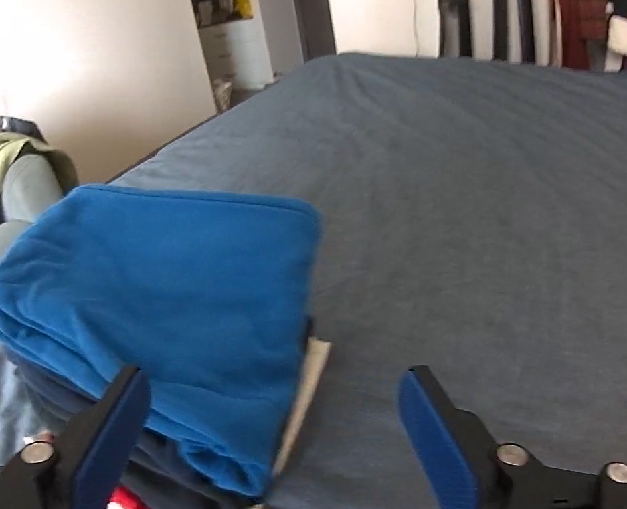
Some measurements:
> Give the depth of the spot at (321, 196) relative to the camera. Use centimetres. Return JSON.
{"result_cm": 59.9}
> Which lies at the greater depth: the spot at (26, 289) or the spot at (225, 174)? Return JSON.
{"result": "spot at (225, 174)"}
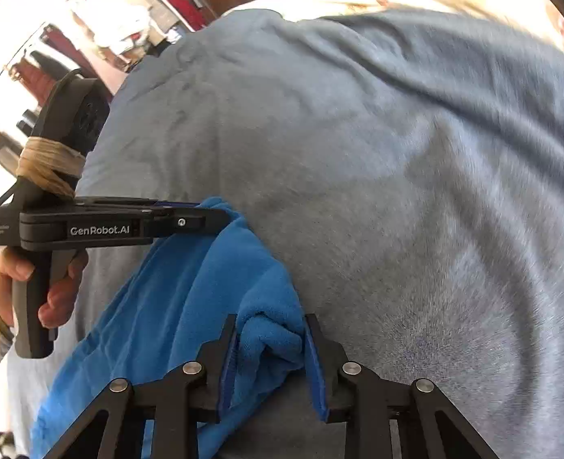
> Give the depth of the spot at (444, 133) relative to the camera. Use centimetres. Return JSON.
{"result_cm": 12.2}
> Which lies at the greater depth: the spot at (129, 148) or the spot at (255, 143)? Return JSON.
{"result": "spot at (129, 148)"}
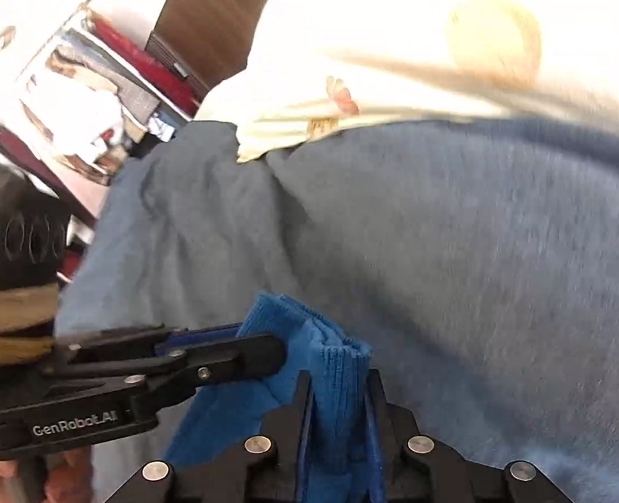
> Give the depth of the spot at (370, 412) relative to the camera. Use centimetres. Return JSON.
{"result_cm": 8.9}
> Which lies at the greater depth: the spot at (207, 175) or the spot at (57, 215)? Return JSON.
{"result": "spot at (207, 175)"}
